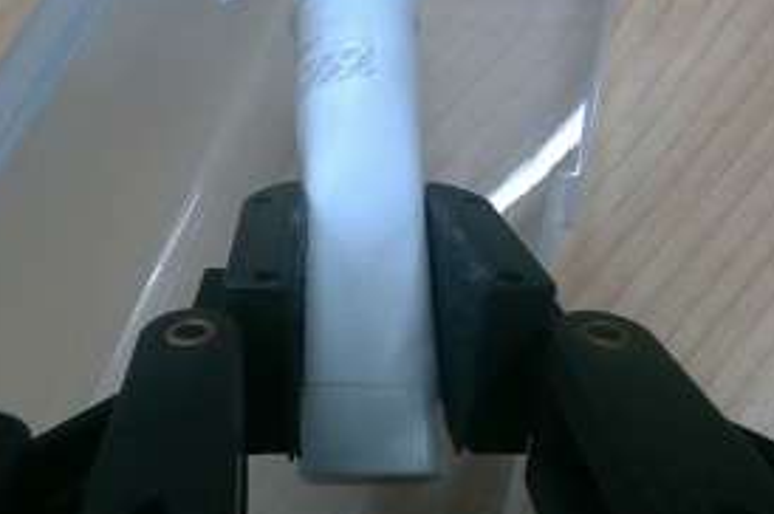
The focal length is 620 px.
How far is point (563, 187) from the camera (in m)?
0.128
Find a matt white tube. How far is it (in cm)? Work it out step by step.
Position in the image: (357, 204)
Edge pixels: (308, 225), (424, 221)
Size in the image = √((424 − 308)² + (225 − 221)²) = 116 px
Actual size ≈ 1.8 cm
Depth = focal length × actual size ÷ size in the image = 620 × 1.8 ÷ 116 = 9.6 cm
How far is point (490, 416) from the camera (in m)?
0.078
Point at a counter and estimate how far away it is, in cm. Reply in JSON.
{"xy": [752, 91], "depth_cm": 12.4}
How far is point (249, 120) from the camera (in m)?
0.150
